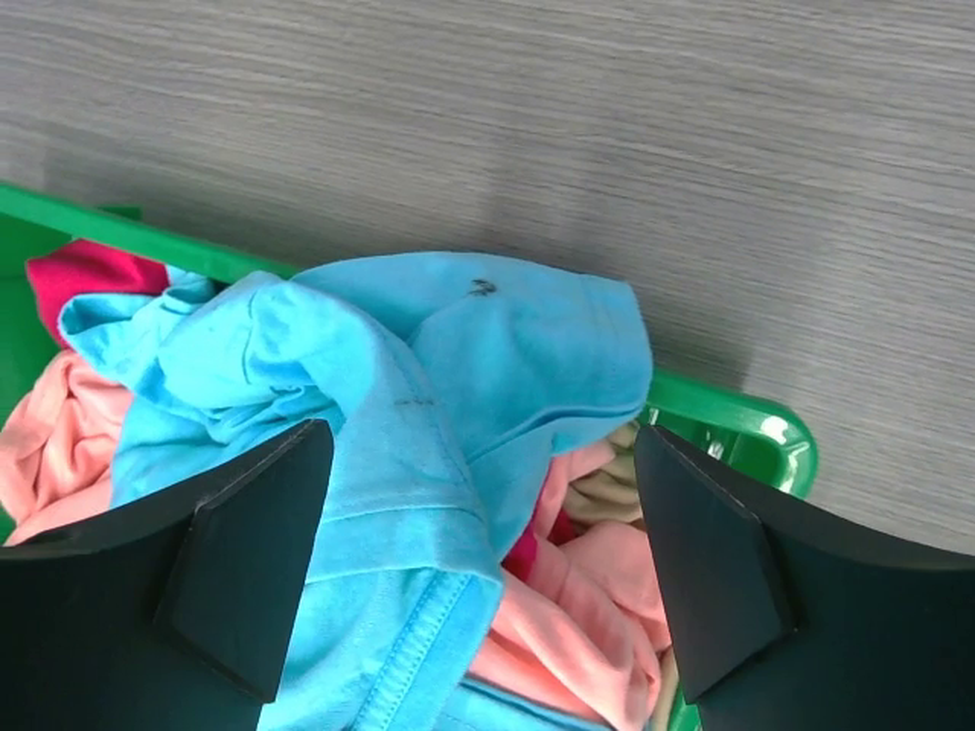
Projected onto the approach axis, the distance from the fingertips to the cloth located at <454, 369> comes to 0.041 meters.
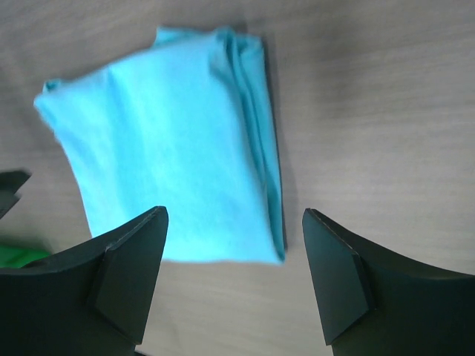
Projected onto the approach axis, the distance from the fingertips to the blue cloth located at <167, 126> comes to 0.102 meters.
